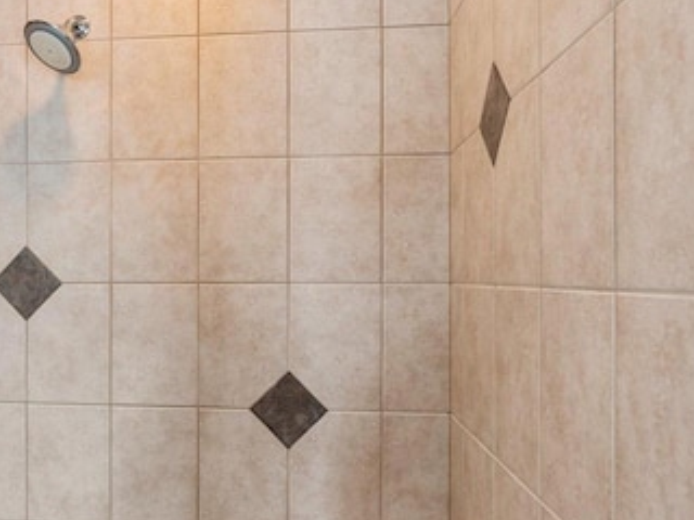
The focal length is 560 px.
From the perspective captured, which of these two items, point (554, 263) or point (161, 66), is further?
point (161, 66)

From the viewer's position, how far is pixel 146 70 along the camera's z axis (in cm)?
137

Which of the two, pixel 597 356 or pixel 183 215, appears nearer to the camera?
pixel 597 356

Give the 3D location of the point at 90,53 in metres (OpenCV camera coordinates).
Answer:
(-0.66, -0.53, 1.36)

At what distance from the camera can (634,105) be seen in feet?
2.02

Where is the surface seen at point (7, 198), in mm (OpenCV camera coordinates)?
(-887, -163, 1330)

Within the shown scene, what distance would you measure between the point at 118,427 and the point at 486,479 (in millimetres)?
857

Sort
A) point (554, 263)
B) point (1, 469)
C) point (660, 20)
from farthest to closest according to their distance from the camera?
point (1, 469), point (554, 263), point (660, 20)

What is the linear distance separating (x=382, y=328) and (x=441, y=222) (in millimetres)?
291

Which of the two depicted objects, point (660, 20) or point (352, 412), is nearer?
point (660, 20)

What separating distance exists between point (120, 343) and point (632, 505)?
1.13 metres

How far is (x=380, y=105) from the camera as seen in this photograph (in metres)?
1.43

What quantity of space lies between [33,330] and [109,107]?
61cm

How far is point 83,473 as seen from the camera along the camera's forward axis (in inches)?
51.7

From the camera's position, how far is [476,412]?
1184mm

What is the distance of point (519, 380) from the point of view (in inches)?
36.7

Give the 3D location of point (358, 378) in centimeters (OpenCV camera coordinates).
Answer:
(1, 29, 140)

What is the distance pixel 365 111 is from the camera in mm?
1425

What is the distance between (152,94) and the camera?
137 cm

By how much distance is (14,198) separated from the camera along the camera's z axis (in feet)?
4.37

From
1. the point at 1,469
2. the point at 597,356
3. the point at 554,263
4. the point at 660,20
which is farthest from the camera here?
the point at 1,469

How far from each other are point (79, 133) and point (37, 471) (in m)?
0.88

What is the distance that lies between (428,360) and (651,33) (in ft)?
3.10
